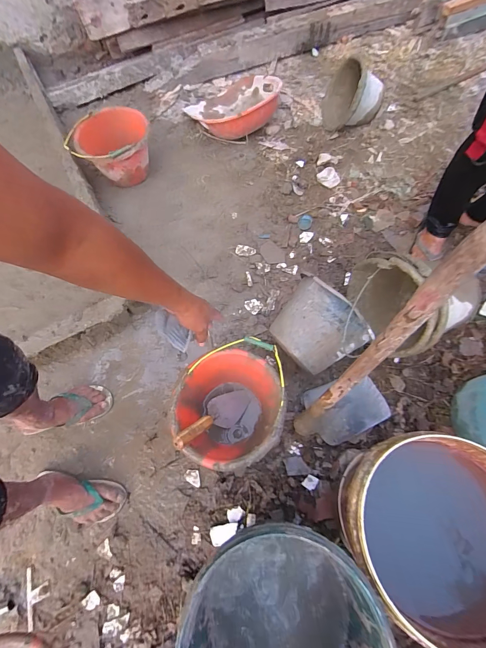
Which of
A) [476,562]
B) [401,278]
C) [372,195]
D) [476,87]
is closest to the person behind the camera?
[476,562]

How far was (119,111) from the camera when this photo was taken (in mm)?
1226

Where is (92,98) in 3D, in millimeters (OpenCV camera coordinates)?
(-741, -1106, 1512)

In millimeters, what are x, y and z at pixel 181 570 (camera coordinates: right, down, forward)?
(-156, 627, 781)

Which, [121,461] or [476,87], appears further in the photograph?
[476,87]

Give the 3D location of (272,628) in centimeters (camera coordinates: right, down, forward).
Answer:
(5.6, 57.7, 58.3)

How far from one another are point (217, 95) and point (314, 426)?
1616 mm

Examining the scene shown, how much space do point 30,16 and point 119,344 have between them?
5.608 ft

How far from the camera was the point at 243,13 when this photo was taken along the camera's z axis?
1512 mm

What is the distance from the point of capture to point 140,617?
747mm

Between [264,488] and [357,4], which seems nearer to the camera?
[264,488]

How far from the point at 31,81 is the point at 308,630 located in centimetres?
227.1

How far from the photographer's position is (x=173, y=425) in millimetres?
731

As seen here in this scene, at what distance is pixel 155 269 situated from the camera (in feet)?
1.505

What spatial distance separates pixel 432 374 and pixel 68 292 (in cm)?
127.2

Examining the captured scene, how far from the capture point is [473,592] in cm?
54.0

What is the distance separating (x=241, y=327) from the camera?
3.447ft

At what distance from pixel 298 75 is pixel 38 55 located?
1345mm

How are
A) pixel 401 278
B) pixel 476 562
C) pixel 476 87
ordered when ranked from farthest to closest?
pixel 476 87
pixel 401 278
pixel 476 562

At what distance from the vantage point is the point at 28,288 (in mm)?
1155

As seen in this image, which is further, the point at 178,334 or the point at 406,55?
the point at 406,55

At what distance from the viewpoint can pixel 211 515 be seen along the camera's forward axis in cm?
82.5

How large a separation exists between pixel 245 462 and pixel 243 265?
706 mm
